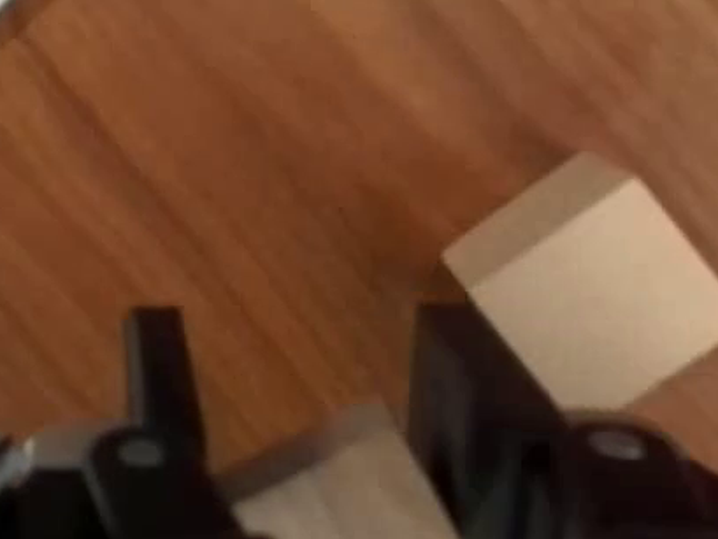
the spot at pixel (487, 65) depth from viewpoint ... 0.24 m.
the spot at pixel (490, 243) camera depth ... 0.23 m.
the spot at pixel (32, 306) depth value ... 0.24 m.
camera range to the spot at pixel (351, 88) ... 0.23 m.
depth reading for the spot at pixel (394, 357) ... 0.24 m.
distance camera to the spot at pixel (30, 146) ... 0.23 m.
